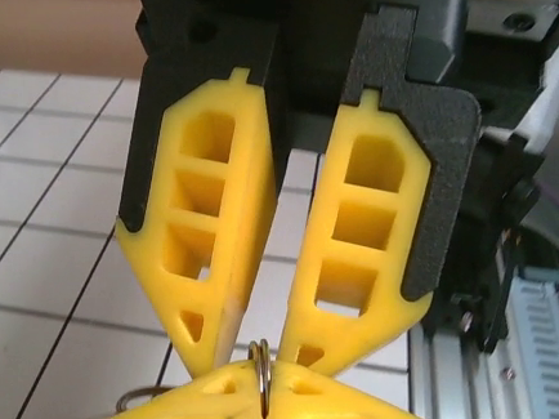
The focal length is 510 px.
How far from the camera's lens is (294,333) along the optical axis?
0.099 metres

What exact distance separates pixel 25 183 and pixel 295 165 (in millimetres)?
316

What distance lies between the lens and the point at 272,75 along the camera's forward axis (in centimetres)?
11.0

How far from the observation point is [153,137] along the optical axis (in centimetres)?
10.5

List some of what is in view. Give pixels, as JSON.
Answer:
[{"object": "keyring", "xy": [262, 383]}]

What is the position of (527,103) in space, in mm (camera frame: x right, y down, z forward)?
(60, -26, 125)

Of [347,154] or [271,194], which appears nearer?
[347,154]

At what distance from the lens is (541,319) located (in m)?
0.458

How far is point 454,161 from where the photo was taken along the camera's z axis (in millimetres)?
97

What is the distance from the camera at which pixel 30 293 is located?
0.469m

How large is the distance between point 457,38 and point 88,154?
58.2 centimetres

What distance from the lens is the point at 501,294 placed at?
17.85 inches

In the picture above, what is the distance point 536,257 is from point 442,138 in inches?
18.58

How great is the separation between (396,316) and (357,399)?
2.4cm

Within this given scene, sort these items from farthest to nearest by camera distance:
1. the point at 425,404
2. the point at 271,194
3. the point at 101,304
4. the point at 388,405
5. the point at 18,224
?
the point at 18,224
the point at 101,304
the point at 425,404
the point at 271,194
the point at 388,405

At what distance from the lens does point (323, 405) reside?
0.246 ft

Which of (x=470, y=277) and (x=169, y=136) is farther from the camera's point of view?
(x=470, y=277)

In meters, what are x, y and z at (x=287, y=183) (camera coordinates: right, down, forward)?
(0.009, -0.029, 0.579)
